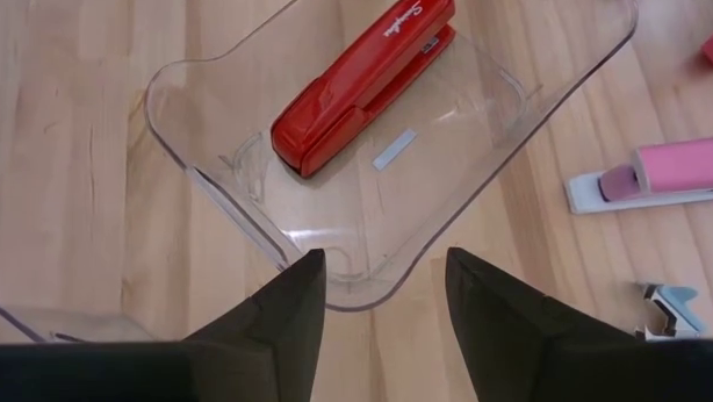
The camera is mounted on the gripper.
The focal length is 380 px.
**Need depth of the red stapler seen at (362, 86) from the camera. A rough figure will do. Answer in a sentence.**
The red stapler seen at (362, 86) has a depth from the camera of 10in.

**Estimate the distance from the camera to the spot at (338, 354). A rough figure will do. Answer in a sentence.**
The camera's distance to the spot at (338, 354) comes out to 11in.

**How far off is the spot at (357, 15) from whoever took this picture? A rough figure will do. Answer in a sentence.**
Along the camera's viewing axis, the spot at (357, 15) is 13in out.

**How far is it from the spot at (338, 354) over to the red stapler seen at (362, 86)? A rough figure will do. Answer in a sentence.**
As the crow flies, the spot at (338, 354) to the red stapler seen at (362, 86) is 7in.

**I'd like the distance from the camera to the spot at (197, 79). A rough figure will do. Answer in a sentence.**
Looking through the camera, the spot at (197, 79) is about 13in away.

